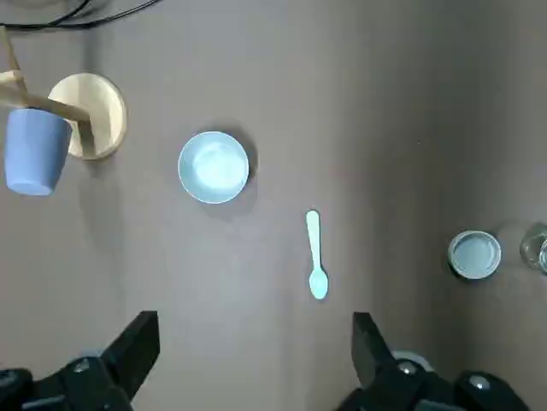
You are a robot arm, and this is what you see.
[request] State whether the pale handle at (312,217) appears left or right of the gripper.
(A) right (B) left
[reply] A
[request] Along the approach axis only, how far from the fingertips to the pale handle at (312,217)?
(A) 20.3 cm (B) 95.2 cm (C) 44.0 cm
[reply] C
